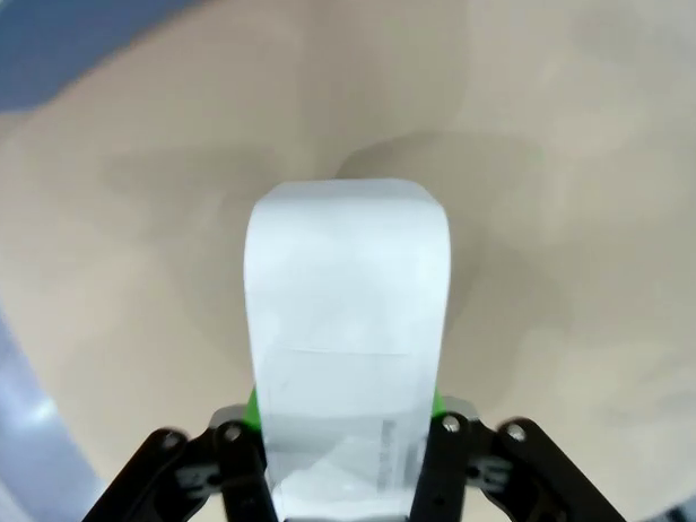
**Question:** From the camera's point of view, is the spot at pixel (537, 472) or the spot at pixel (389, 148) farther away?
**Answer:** The spot at pixel (389, 148) is deeper.

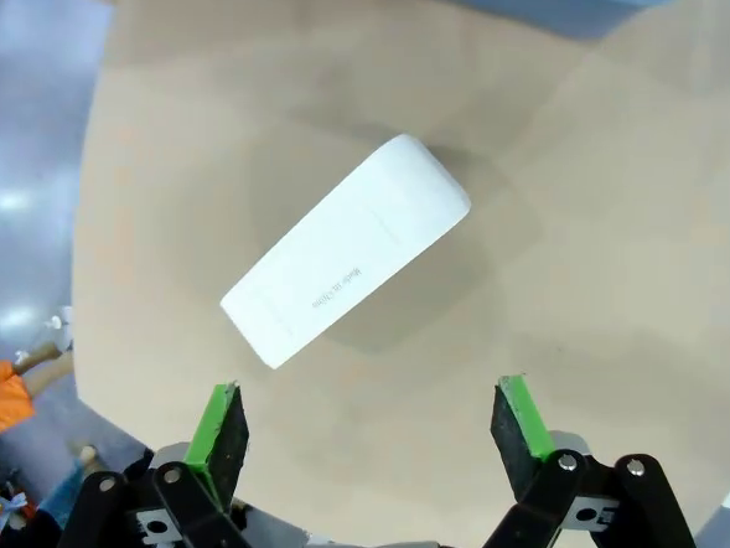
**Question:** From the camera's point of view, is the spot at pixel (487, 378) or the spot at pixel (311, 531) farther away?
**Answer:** The spot at pixel (311, 531) is deeper.

